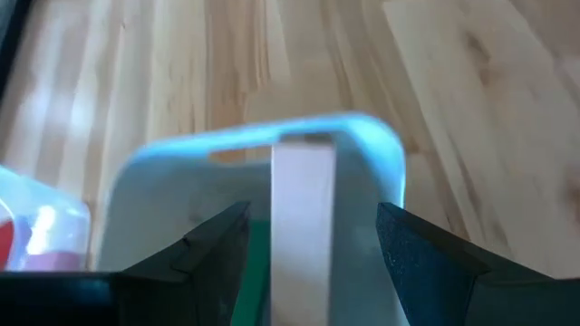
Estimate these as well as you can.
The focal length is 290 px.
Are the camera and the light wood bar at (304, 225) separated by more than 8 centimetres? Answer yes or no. Yes.
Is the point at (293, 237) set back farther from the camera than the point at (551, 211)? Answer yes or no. No.
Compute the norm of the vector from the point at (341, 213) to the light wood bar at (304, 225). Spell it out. Nine centimetres.
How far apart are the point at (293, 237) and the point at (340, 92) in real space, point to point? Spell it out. Sixteen centimetres.
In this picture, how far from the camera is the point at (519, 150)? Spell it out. Eighteen centimetres.
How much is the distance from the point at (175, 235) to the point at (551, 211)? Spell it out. Twenty-three centimetres.
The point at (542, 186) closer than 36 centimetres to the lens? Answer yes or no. Yes.
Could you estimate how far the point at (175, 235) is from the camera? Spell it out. Twenty centimetres.
